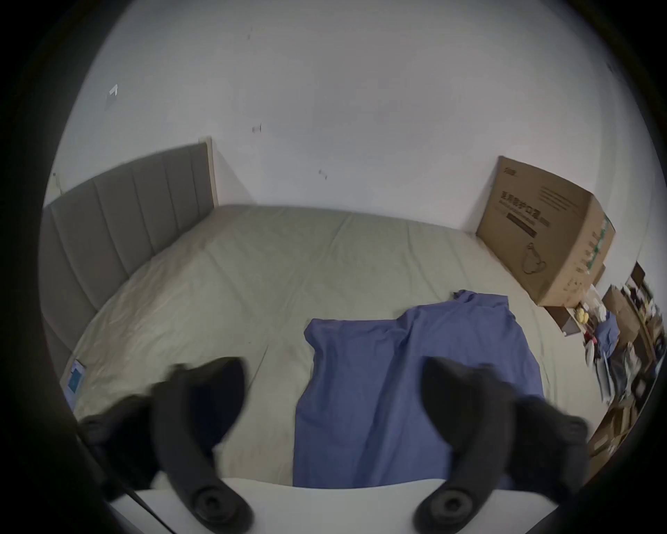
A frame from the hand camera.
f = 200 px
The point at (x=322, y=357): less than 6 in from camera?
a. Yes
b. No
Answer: b.
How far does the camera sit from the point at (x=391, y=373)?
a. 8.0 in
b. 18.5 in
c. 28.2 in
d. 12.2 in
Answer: d.
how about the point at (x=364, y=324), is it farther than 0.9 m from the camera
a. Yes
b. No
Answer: b.
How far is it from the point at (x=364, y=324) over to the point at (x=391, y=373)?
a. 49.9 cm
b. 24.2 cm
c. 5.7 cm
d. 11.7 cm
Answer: d.
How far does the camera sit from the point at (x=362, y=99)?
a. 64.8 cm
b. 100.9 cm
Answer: a.
